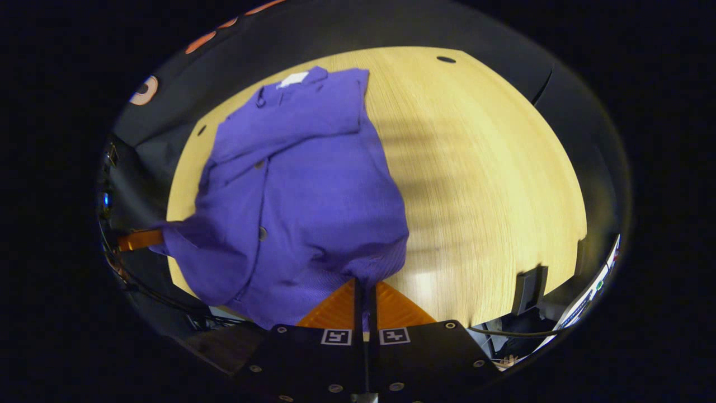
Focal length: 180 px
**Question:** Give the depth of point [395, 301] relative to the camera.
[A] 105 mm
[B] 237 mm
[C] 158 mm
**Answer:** A

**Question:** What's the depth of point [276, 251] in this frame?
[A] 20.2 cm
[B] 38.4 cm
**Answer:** A

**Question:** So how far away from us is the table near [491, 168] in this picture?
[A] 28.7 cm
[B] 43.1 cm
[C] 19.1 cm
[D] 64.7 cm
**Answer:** C

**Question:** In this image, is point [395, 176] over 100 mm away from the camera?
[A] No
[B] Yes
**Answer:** B

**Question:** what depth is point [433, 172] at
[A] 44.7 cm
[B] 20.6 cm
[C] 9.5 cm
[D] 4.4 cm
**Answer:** B

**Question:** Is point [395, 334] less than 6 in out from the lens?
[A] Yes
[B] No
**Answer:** A

